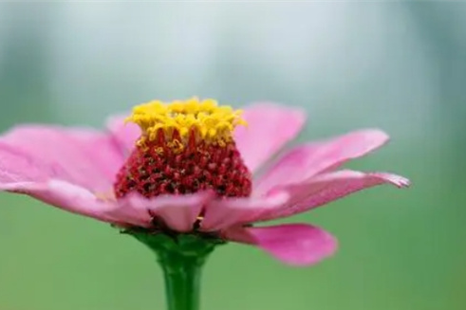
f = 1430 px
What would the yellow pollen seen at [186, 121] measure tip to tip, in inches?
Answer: It comes to about 0.7 inches.
